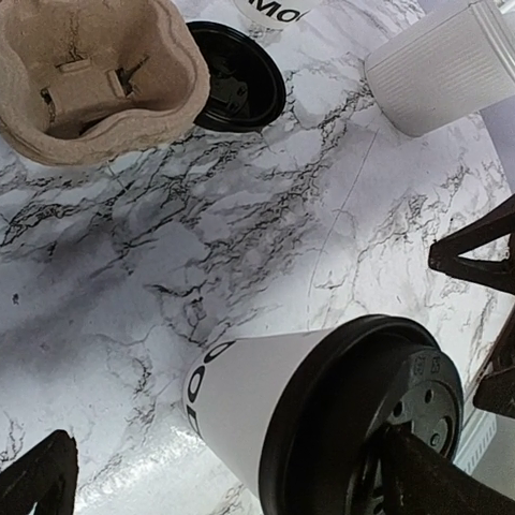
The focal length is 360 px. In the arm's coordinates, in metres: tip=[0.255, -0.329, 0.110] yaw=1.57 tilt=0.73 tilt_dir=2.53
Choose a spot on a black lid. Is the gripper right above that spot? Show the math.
Black lid: at (247, 97)
Going straight down, the gripper lands at: (142, 390)
Error right in the image: about 0.069 m
Error up in the image: about 0.190 m
Image right, in the arm's axes = (cos(yaw), sin(yaw)) = (cos(1.57), sin(1.57)) = (0.001, 1.000)
Image up, in the arm's axes = (-sin(yaw), cos(yaw)) = (-1.000, 0.001)
Move = error right * image right + error up * image up = 0.069 * (0.001, 1.000) + 0.190 * (-1.000, 0.001) = (-0.190, 0.069) m
Target = tip + move = (0.255, -0.329) + (-0.190, 0.069) = (0.065, -0.260) m
Distance to move = sqrt((-0.190)^2 + 0.069^2) = 0.202 m
Lined up (within 0.02 m)? 0.202 >= 0.02, so no
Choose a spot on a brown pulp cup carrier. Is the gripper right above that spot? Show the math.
Brown pulp cup carrier: at (94, 81)
Going straight down, the gripper lands at: (142, 390)
Error right in the image: about -0.037 m
Error up in the image: about 0.169 m
Image right, in the arm's axes = (cos(yaw), sin(yaw)) = (cos(1.57), sin(1.57)) = (0.001, 1.000)
Image up, in the arm's axes = (-sin(yaw), cos(yaw)) = (-1.000, 0.001)
Move = error right * image right + error up * image up = -0.037 * (0.001, 1.000) + 0.169 * (-1.000, 0.001) = (-0.169, -0.037) m
Target = tip + move = (0.255, -0.329) + (-0.169, -0.037) = (0.086, -0.366) m
Distance to move = sqrt((-0.169)^2 + (-0.037)^2) = 0.173 m
Lined up (within 0.02 m)? 0.173 >= 0.02, so no
